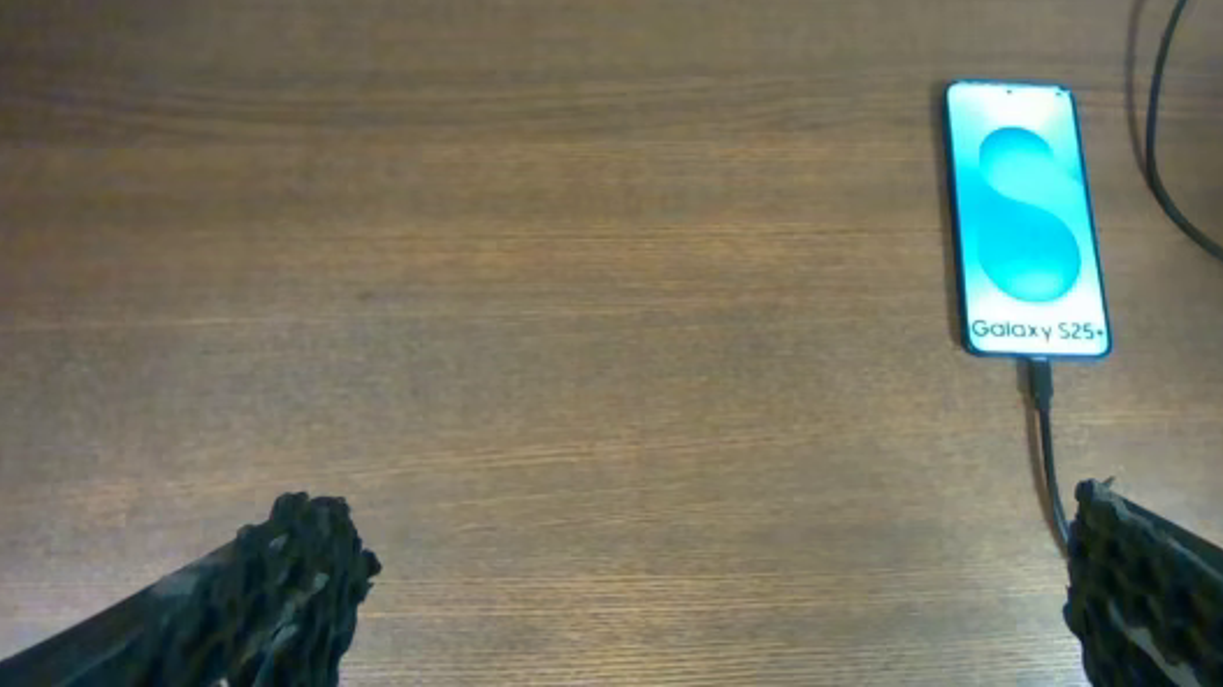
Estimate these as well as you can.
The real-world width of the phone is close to 7.5 centimetres.
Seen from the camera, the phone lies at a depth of 38.3 centimetres.
